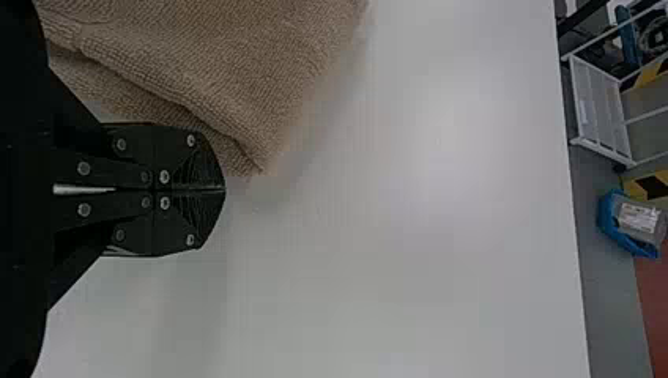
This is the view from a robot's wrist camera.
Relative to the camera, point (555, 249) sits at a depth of 0.304 m.
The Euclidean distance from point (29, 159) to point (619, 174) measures 2.378 m.
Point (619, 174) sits 1.841 m from the camera.
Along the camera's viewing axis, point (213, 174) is 0.182 m out.
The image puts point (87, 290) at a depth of 0.171 m.
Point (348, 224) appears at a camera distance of 0.237 m.
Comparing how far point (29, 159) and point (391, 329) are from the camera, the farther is point (391, 329).
